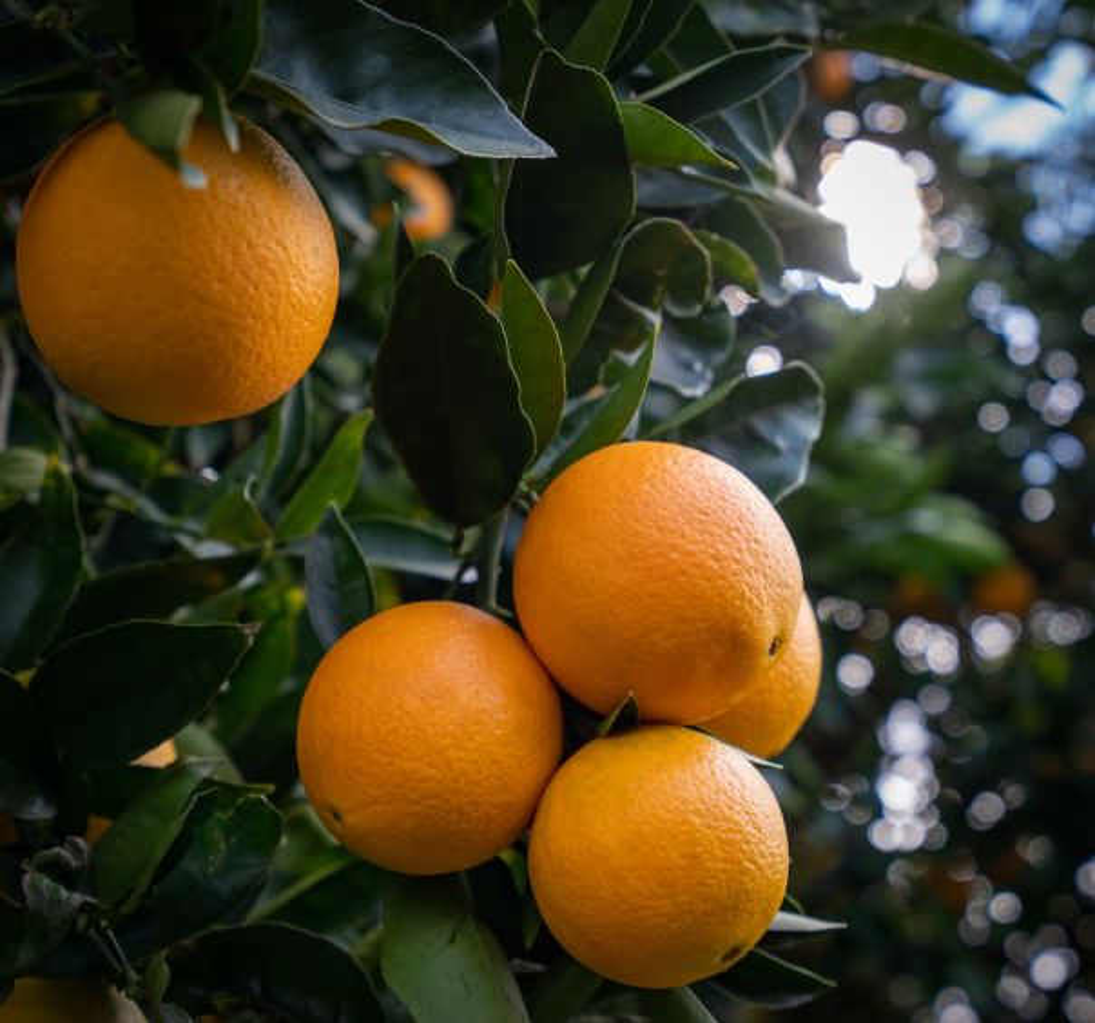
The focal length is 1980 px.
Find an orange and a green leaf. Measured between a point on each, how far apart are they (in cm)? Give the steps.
Orange: at (176, 272), depth ≈ 48.1 cm
Green leaf: at (450, 396), depth ≈ 53.7 cm
Offset in the image plane ≈ 6.9 cm
Depth offset = 53.7 - 48.1 = 5.6 cm
Total distance = √(offset in the image plane² + depth offset²) = √(6.9² + 5.6²) = 8.9 cm
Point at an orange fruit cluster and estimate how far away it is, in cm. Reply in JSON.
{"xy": [597, 633], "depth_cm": 51.1}
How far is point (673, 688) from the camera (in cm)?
51.7
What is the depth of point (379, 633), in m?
0.525
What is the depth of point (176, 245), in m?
0.480
